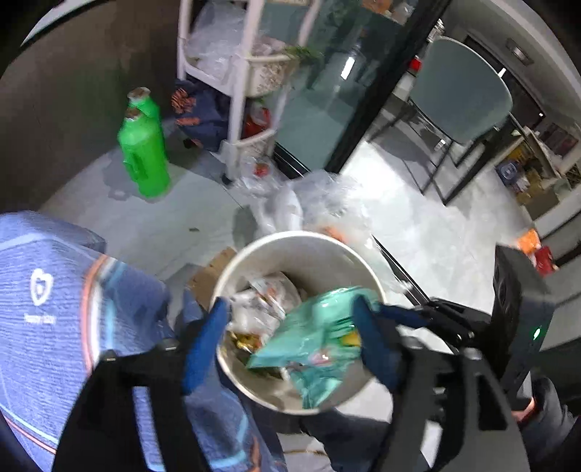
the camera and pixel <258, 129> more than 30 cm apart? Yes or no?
Yes

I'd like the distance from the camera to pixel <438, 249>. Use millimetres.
Its depth is about 1005 mm.

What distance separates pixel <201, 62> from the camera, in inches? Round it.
Estimated at 19 in.

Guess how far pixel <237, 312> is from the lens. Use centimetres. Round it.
About 32 cm.

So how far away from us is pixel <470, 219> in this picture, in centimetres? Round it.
I'd say 124 cm.

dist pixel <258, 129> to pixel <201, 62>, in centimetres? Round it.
roughly 32 cm

